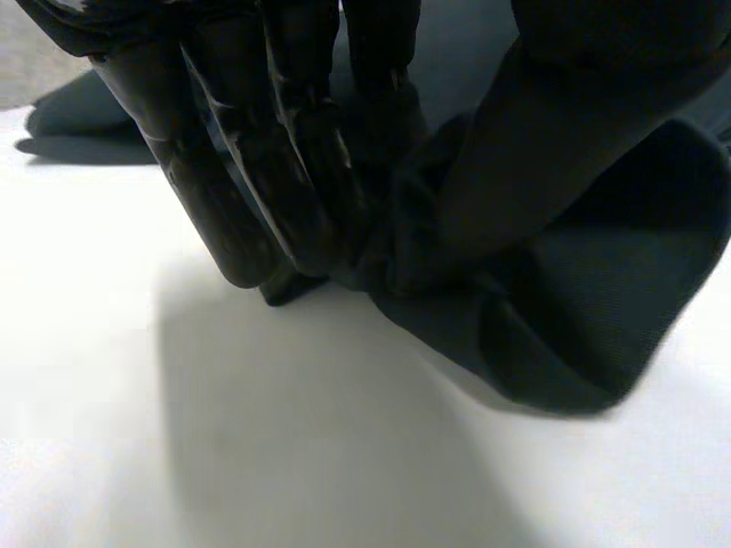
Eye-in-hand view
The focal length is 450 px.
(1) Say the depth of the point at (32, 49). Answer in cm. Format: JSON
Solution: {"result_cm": 51.2}
